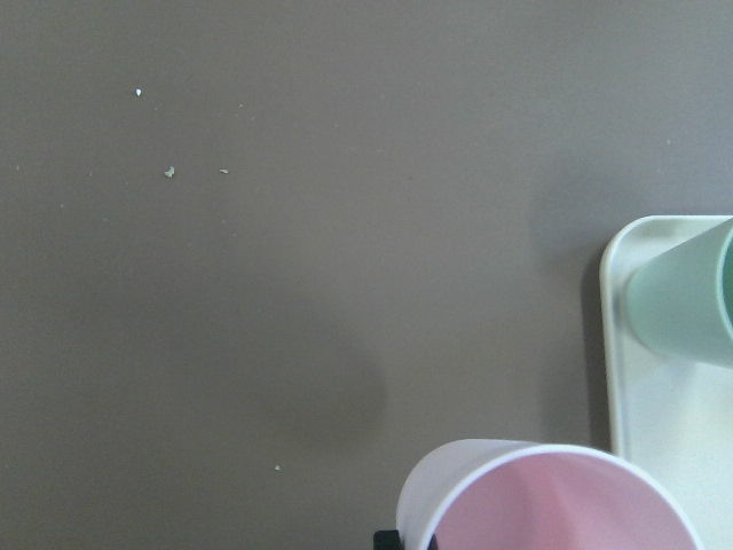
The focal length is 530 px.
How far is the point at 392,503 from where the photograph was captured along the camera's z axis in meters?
0.276

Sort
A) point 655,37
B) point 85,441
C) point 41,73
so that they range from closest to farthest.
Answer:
1. point 85,441
2. point 41,73
3. point 655,37

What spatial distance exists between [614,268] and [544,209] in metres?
0.051

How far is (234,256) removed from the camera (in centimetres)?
28.4

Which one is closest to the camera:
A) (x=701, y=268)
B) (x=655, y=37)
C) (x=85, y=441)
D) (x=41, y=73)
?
(x=701, y=268)

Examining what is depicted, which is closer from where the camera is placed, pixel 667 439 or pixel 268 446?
pixel 268 446

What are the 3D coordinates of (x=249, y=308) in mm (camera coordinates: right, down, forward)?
(-62, 16, 281)

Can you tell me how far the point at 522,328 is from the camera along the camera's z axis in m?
0.298

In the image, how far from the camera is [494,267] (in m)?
0.301

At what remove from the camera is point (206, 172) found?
289 mm

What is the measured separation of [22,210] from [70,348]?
77 millimetres

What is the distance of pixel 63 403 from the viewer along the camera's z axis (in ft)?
0.867

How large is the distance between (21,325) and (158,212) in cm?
8.8

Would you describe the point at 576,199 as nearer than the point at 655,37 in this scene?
Yes

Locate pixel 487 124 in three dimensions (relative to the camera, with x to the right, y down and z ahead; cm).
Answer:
(7.0, -9.0, 31.2)

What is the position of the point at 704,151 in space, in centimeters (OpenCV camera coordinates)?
(20.8, -7.8, 32.7)

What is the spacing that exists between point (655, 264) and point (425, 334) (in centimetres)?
12.7

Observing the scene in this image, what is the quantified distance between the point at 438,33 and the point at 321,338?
19.2cm

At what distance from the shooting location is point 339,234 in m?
0.293

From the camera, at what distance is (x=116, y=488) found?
26.2cm

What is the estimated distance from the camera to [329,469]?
275mm

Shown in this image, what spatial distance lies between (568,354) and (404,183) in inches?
5.23

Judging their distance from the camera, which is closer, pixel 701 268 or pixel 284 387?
pixel 701 268
